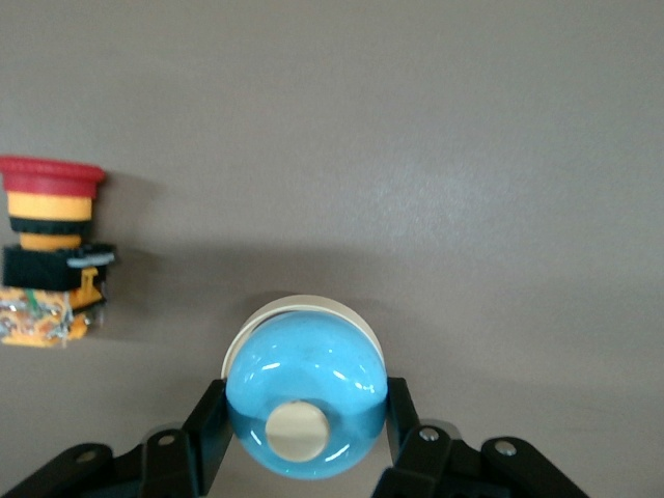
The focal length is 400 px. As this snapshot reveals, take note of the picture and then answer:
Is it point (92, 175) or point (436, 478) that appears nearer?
point (436, 478)

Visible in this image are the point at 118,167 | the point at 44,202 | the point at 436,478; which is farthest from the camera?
the point at 118,167

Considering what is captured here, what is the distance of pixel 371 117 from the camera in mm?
186

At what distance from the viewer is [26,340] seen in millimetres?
163

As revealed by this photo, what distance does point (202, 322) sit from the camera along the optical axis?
190 millimetres

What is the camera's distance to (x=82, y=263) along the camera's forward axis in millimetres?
166

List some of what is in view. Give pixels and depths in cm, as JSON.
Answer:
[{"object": "blue bell", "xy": [307, 399], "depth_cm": 12.6}, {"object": "red push button", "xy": [50, 250], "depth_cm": 16.2}]

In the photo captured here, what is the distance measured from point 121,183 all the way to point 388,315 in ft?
0.458

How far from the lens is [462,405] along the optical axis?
0.193 metres

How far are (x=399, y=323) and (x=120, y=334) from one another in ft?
0.436

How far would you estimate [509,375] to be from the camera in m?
0.192

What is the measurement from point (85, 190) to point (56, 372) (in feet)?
0.299

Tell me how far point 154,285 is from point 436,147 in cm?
14.7

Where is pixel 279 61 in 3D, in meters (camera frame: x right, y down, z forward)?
(-0.025, -0.087, 0.184)

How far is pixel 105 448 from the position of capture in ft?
0.354

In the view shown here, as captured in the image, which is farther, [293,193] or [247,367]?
[293,193]

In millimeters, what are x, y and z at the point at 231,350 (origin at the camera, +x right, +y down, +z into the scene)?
(-40, 39, 157)

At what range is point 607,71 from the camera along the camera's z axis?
185 millimetres
